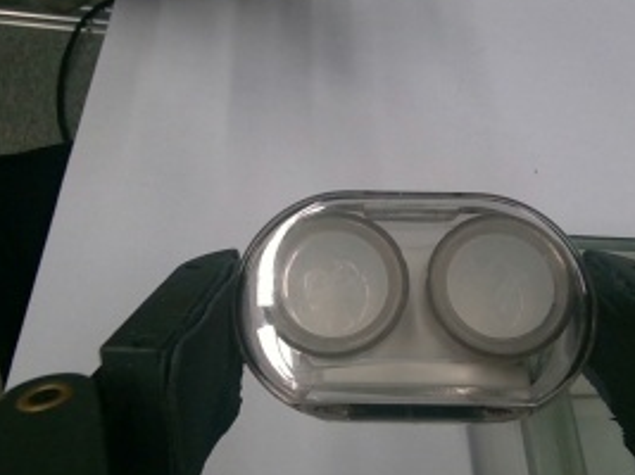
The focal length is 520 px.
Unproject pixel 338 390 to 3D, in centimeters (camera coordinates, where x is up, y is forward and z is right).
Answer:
(-2.2, 7.3, 0.3)

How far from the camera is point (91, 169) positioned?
233 millimetres

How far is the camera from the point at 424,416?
0.07 m

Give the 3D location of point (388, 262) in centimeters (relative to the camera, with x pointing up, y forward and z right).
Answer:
(-0.4, 7.8, 1.1)

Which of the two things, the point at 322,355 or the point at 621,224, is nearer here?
the point at 322,355

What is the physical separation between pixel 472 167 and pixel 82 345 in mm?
185

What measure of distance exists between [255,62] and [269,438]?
0.18m

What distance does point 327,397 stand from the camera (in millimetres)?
73

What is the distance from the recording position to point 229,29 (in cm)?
28.0

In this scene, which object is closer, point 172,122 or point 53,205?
point 172,122

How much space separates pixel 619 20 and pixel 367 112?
0.625 ft

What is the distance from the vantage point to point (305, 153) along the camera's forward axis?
0.24m

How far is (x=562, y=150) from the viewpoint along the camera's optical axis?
25.8cm

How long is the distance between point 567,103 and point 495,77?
4.2cm

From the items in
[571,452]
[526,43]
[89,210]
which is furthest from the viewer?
[526,43]

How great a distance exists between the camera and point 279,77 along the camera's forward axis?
26.7cm

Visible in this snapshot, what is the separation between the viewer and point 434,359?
74 mm

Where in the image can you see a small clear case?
(415,305)
